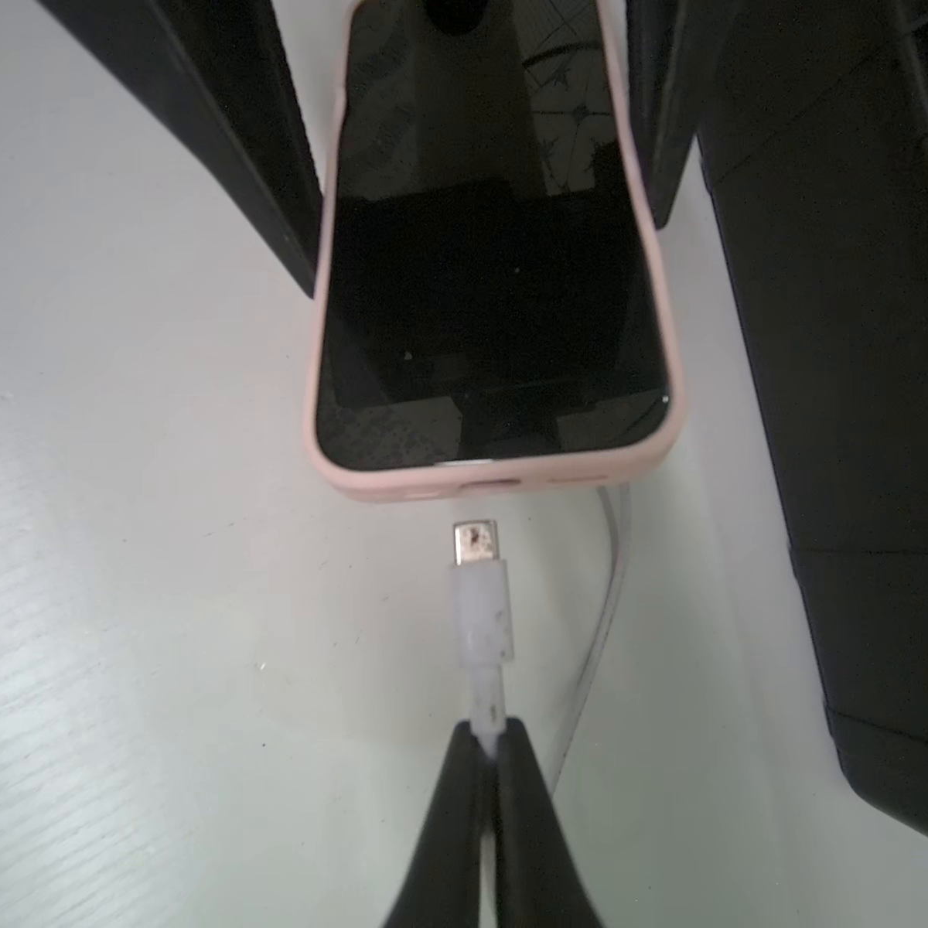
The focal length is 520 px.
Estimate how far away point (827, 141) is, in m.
0.199
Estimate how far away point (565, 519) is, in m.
0.216
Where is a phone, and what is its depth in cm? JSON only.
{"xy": [491, 281], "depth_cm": 9.7}
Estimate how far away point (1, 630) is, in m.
0.146
